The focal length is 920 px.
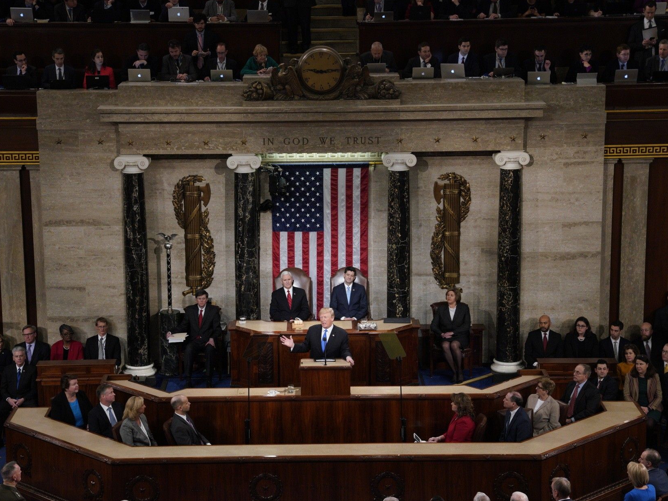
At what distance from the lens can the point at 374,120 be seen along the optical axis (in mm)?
14576

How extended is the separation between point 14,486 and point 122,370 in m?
6.23

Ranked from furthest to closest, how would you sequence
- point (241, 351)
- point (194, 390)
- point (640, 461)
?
point (241, 351)
point (194, 390)
point (640, 461)

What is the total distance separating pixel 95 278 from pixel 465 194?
20.6ft

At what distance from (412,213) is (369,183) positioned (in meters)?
0.90

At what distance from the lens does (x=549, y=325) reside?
14.6 metres

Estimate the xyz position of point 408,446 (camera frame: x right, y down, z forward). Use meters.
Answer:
(0.83, 2.20, 10.33)

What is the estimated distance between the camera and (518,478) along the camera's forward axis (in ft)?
33.3

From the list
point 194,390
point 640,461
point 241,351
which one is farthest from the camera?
point 241,351

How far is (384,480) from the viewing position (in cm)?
1014

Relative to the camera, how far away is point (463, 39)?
15321 mm

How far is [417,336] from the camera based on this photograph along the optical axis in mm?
14260

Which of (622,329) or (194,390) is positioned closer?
(194,390)

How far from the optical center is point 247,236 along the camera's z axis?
15118 mm

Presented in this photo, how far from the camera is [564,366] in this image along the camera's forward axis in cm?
1282

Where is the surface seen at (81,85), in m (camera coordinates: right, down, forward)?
(-4.30, -2.82, 15.72)

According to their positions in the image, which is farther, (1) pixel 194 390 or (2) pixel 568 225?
(2) pixel 568 225

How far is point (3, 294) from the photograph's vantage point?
15.0 m

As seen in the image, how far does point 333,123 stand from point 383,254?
250 cm

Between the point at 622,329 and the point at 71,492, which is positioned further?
the point at 622,329

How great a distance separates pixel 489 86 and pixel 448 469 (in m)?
6.76

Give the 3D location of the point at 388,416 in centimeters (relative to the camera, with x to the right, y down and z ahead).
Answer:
(68, 207, 1155)

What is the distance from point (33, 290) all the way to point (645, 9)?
444 inches
